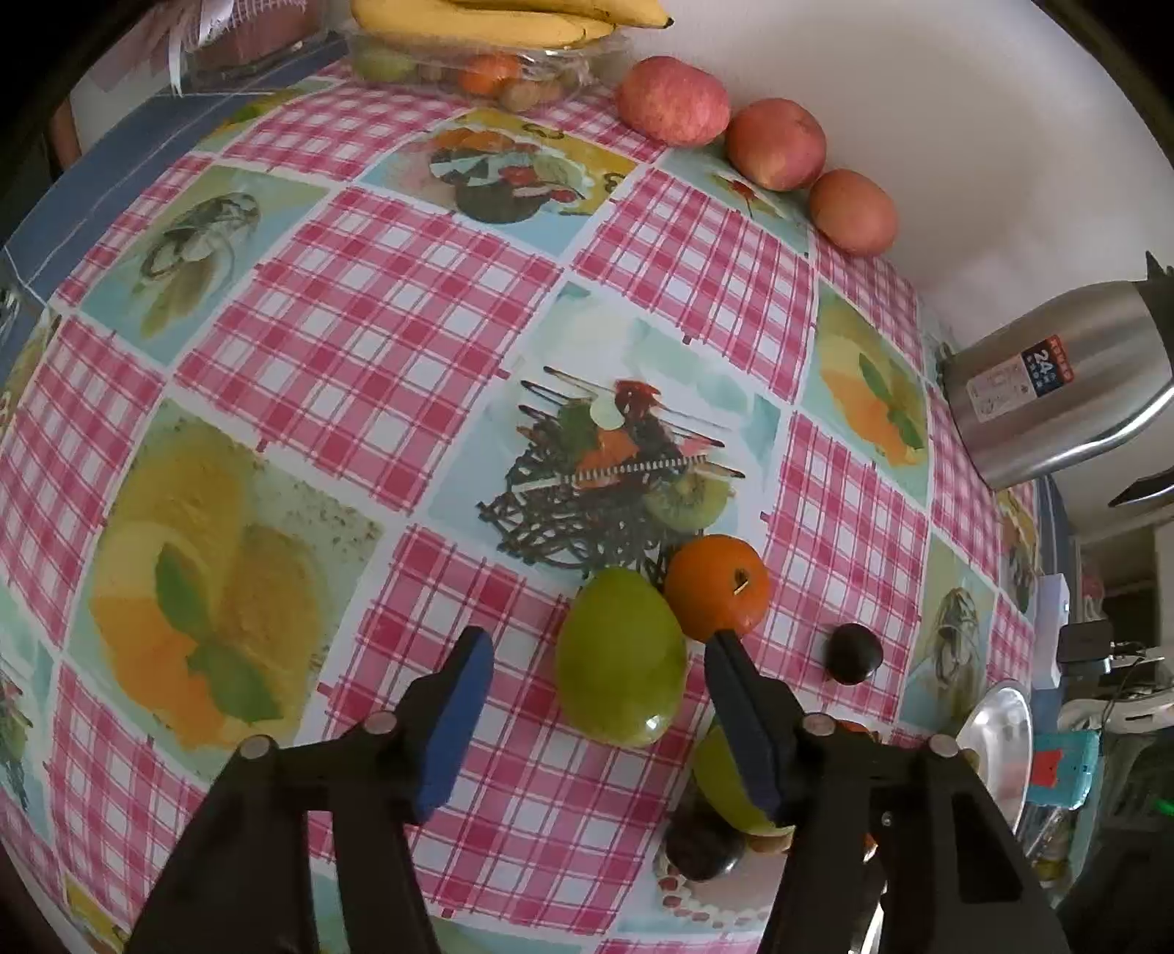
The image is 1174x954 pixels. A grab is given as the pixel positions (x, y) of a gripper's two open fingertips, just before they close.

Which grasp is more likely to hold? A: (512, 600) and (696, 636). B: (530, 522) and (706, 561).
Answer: A

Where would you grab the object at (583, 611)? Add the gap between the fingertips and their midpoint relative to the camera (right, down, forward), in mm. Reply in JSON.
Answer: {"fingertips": [[500, 622], [701, 677]], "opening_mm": 71, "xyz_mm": [4, 43, 138]}

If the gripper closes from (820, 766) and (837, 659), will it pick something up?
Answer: No

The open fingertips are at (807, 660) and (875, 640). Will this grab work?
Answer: Yes

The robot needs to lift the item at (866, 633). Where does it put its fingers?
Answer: [[837, 707], [846, 599]]

